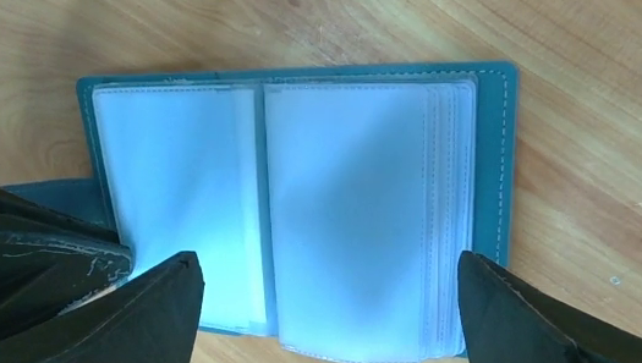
Query: What depth would a depth sensor at the camera report for the spot at pixel (308, 148) (millimeters)?
Result: 175 mm
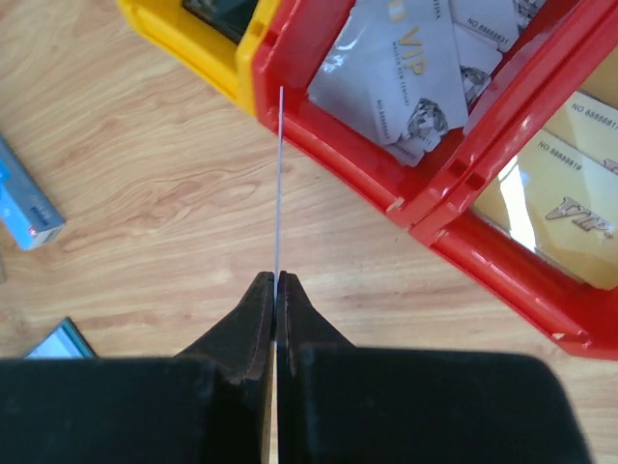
Query: What depth would a depth sensor at the camera report for the spot at pixel (315, 292) (millimeters)?
Result: 337 mm
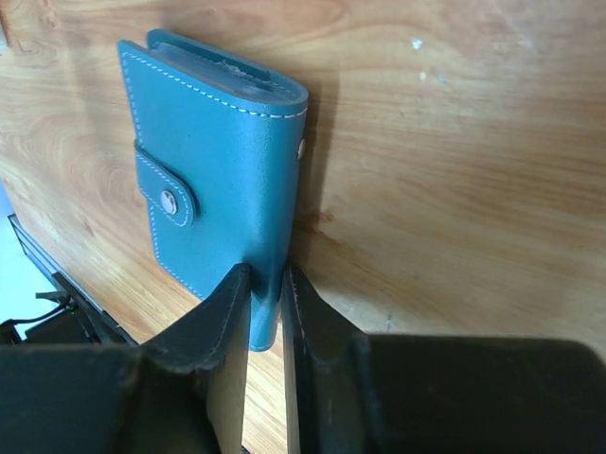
Query: What depth would a depth sensor at the camera report for the spot at pixel (451, 81) (millimeters)?
Result: 86 mm
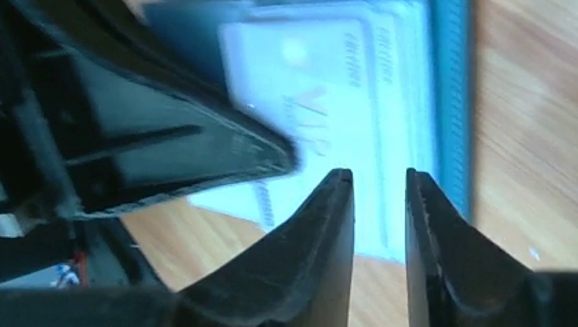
Query: What depth would a depth sensor at the camera report for the spot at pixel (534, 198) (millimeters)?
Result: 170 mm
